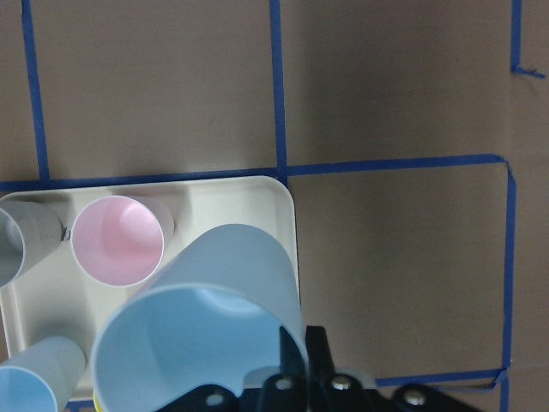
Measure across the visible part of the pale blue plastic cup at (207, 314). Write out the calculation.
Physical size ≈ 7.2 cm
Opposite edges: (98, 335), (298, 298)
Size in pixels = √((298 - 98)² + (335 - 298)²) = 203 px
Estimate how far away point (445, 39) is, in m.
0.405
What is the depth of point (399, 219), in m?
0.423
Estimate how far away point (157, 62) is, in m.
0.392
